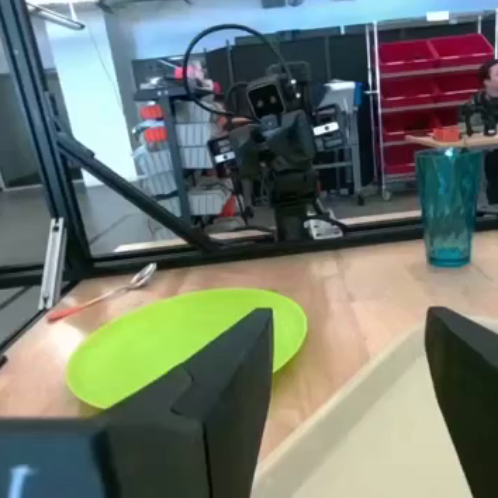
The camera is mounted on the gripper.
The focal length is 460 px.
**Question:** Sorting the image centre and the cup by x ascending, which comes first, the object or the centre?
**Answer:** The centre.

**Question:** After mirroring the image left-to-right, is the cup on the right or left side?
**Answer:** Left.

